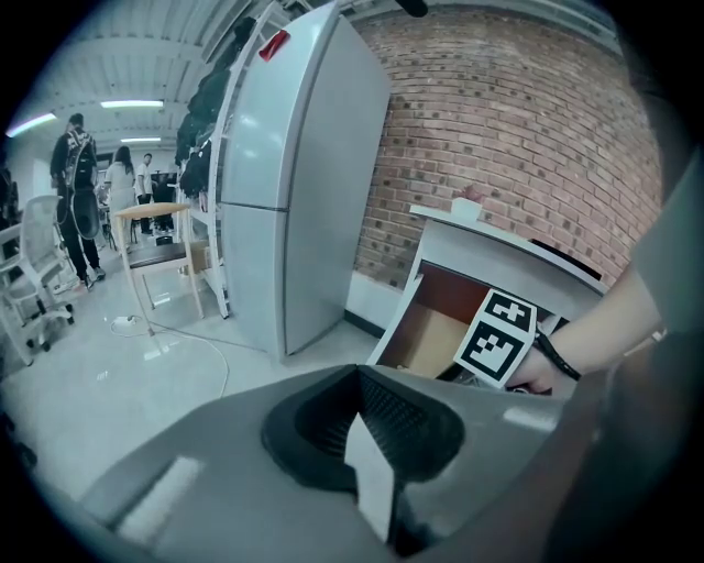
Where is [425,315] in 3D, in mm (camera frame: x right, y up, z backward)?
(177, -83, -386)

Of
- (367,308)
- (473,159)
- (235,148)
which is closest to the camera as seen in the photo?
(235,148)

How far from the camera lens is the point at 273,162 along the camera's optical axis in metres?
0.388

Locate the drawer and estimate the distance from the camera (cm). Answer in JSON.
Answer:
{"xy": [435, 330], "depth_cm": 37.5}

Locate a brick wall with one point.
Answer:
(506, 121)

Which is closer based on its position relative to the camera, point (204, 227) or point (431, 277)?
point (431, 277)

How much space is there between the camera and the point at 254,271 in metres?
0.569

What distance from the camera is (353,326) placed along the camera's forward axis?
3.596ft

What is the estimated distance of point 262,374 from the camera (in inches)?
25.28

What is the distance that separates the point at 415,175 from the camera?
718 mm

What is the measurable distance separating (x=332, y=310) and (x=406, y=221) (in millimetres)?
652

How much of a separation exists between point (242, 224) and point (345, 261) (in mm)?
525

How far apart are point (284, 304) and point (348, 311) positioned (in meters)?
0.561

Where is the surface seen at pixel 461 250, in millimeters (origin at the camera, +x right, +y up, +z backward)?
(197, 58, -269)

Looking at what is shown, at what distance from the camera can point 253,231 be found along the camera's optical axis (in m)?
0.508

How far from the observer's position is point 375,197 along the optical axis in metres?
0.860

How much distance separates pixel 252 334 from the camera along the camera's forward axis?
0.760m

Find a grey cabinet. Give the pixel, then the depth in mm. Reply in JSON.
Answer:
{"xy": [290, 188], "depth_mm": 441}

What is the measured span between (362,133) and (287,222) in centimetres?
52.2

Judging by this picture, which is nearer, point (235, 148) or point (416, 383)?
point (416, 383)
